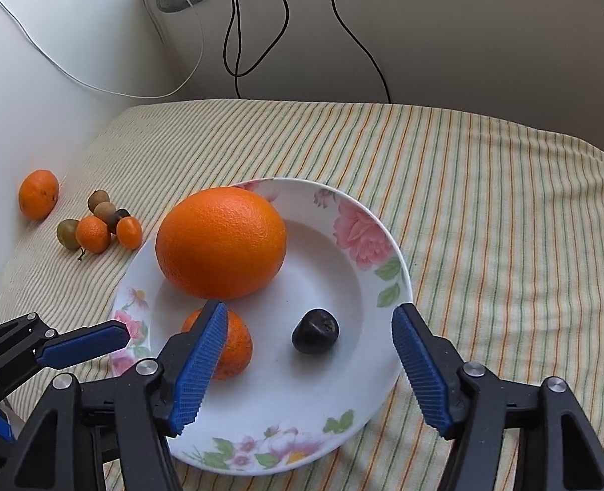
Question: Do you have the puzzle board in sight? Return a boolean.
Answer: False

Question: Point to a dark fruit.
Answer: (316, 337)

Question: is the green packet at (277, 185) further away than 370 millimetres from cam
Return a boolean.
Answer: Not in view

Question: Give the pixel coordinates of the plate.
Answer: (386, 233)

